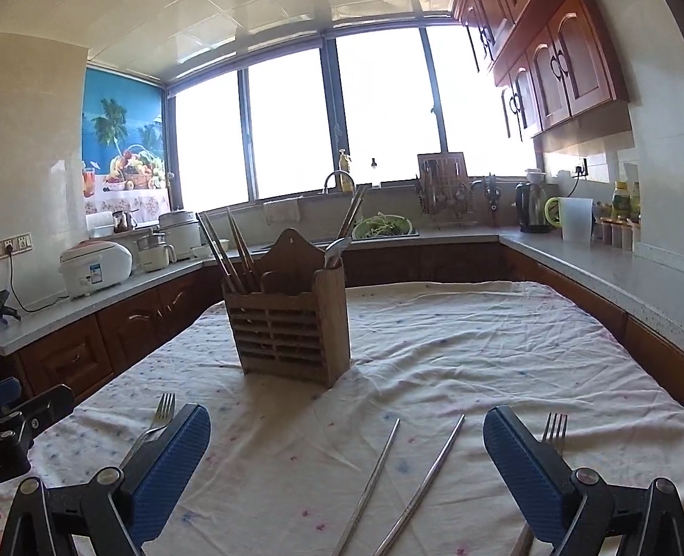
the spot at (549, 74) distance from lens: 96 centimeters
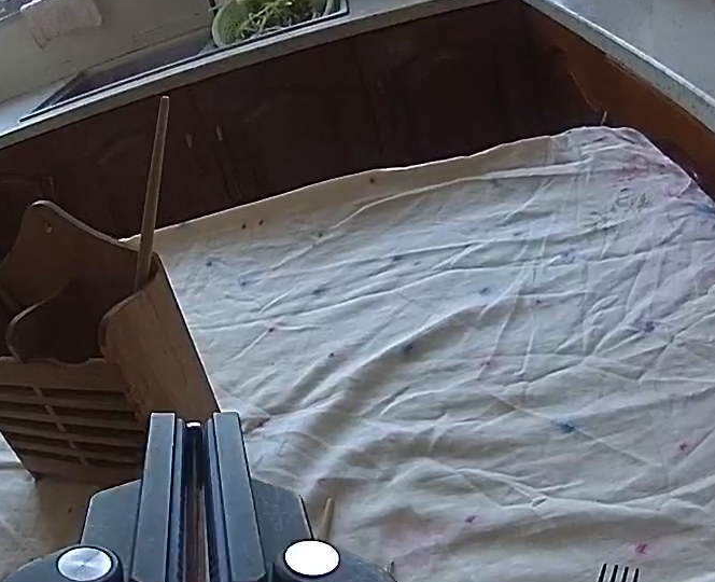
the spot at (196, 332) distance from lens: 55 centimeters
